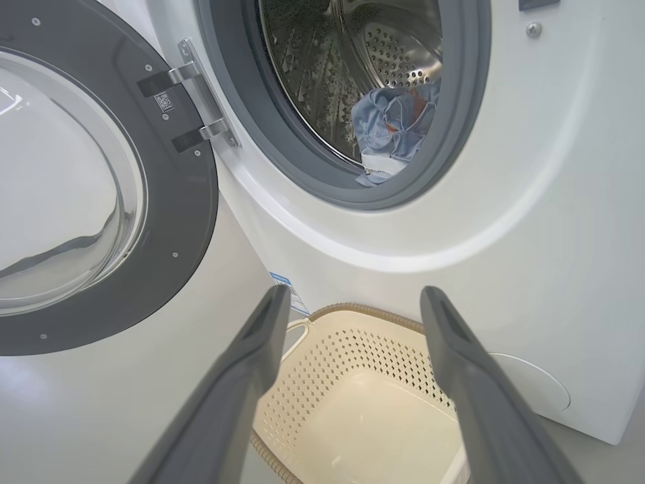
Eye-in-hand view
1. Let me know the depth of the clothes at (393, 130). Report lengths in centimetres. No need to be exact. Write numbers in words.
thirty-nine centimetres
2. quick check: pixel (71, 260) or pixel (465, 113) closer to cam?
pixel (465, 113)
3. distance camera pixel (458, 285)
Report lengths in centimetres. No need to be exact. Write numbers in words.
thirty-four centimetres
